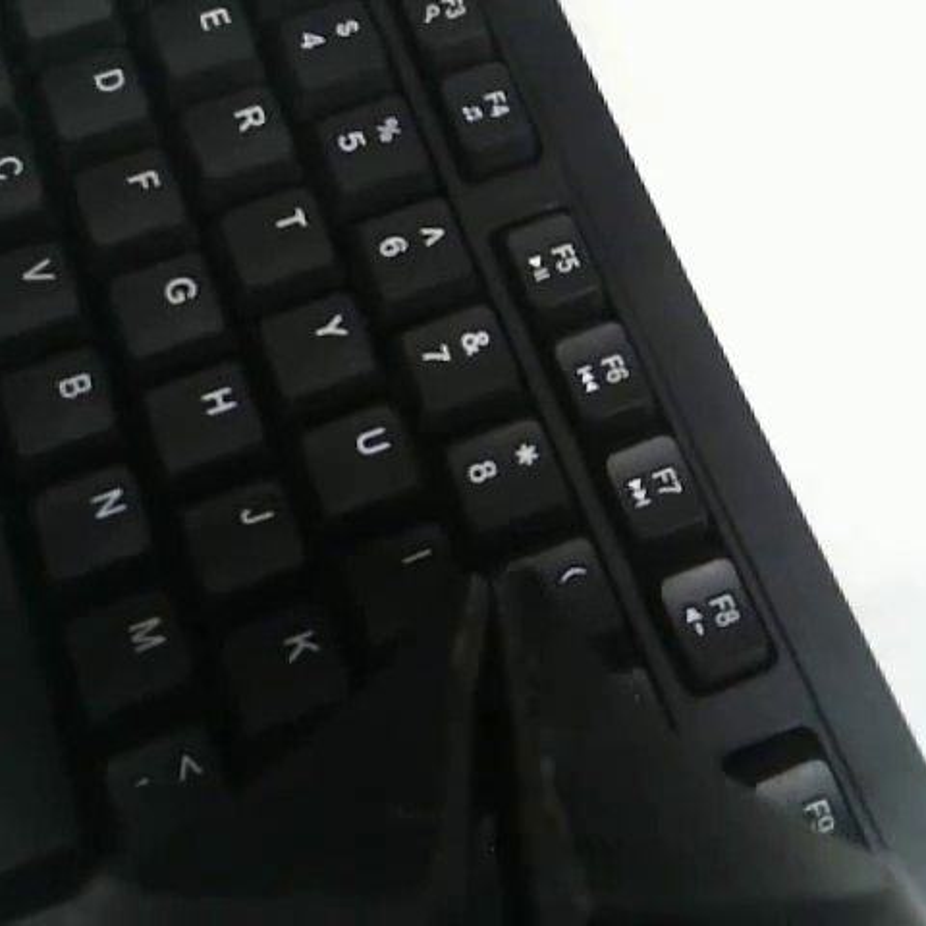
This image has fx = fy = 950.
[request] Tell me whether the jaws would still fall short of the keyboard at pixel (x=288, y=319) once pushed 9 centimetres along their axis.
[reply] nope
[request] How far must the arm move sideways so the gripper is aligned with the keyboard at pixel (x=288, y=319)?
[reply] 1.1 inches to the left
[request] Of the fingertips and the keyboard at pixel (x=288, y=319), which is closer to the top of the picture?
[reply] the keyboard at pixel (x=288, y=319)
